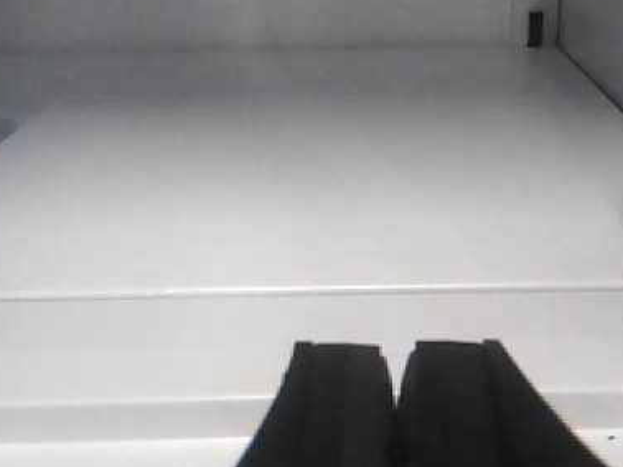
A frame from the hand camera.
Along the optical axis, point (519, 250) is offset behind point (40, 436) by 59 mm.
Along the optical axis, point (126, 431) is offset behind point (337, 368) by 103 mm.
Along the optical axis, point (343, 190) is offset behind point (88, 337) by 88 mm.
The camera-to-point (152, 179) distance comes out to 348 mm.
